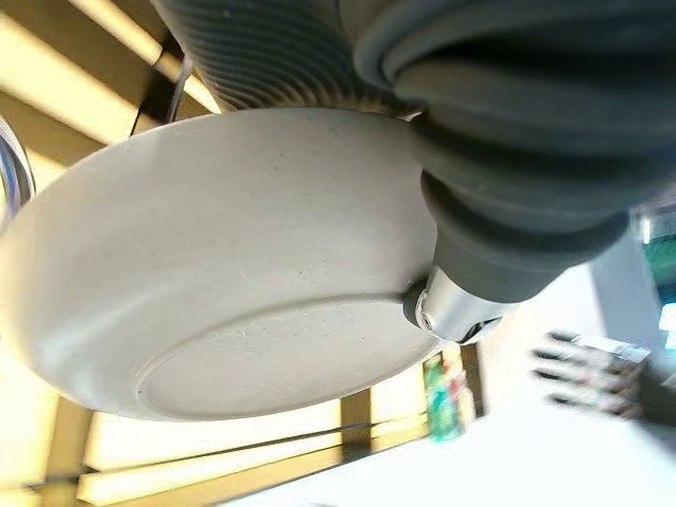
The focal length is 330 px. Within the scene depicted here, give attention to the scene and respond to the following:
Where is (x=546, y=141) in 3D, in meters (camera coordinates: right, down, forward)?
(0.033, -0.022, 0.055)

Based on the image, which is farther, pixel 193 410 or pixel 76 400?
pixel 193 410

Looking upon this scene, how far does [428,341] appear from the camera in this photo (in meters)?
0.190

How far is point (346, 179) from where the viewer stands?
8.6 cm

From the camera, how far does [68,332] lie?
90 millimetres

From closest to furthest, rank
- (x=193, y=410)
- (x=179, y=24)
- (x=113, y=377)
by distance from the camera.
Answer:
(x=179, y=24) → (x=113, y=377) → (x=193, y=410)

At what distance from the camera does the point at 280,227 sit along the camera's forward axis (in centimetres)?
8.7

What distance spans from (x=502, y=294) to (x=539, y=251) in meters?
0.024

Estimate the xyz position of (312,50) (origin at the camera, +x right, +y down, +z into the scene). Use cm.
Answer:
(-0.8, -5.3, 7.8)

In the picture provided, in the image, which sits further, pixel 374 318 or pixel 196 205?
pixel 374 318

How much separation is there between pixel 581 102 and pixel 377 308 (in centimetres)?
9.8

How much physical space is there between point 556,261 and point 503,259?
1.1 cm

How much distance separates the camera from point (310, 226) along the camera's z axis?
0.088m

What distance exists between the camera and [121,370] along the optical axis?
0.106 meters

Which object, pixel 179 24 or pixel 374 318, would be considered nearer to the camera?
pixel 179 24

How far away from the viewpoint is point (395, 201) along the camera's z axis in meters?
0.091

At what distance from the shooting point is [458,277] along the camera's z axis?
0.097m

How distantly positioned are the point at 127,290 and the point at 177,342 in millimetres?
23

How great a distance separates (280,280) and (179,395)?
0.298 ft

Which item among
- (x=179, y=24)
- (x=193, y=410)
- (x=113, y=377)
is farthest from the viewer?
(x=193, y=410)

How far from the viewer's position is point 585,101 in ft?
0.158

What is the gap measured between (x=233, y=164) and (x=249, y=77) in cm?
2.5

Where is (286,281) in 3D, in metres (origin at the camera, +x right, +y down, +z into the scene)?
(-0.016, 0.003, 0.093)
